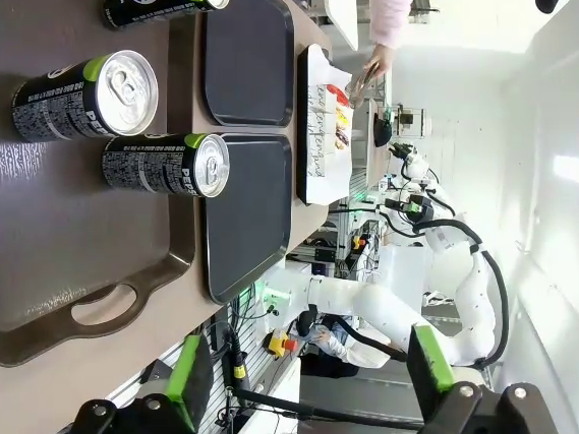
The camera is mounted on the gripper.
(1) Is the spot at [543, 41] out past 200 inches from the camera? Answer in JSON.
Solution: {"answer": false}
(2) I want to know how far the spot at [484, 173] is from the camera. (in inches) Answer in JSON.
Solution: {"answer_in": 146.2}
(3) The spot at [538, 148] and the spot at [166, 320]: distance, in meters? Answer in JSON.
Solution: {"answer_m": 4.101}
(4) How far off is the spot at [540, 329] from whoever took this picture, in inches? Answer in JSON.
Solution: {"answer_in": 116.3}
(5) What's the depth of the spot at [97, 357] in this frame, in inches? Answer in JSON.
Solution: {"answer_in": 12.8}
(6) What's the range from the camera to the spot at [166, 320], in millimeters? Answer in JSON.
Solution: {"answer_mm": 442}
